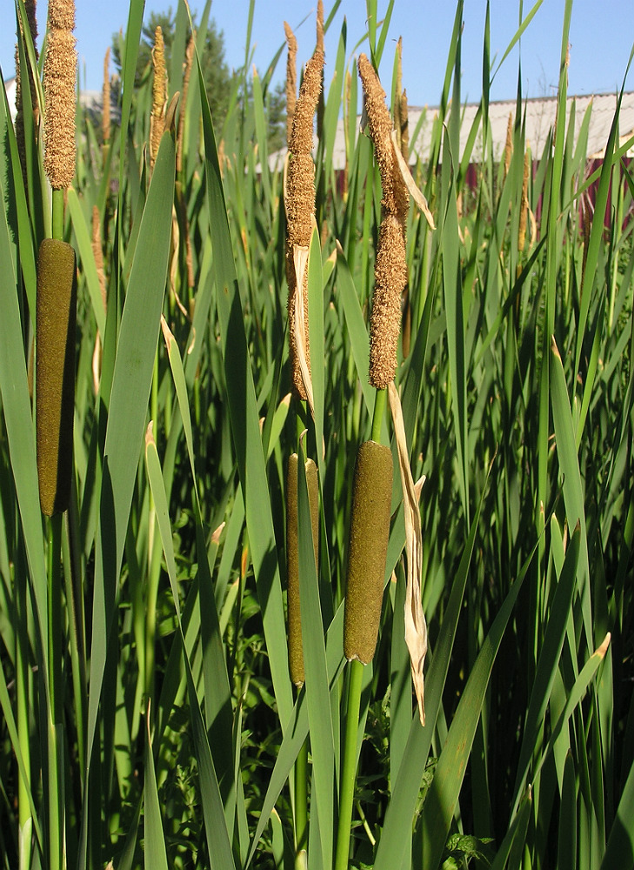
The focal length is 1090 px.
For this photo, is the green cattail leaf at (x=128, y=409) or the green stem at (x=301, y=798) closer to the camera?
the green cattail leaf
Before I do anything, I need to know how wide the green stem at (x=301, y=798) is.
0.7 centimetres
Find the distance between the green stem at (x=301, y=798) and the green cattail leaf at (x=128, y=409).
26.1 centimetres
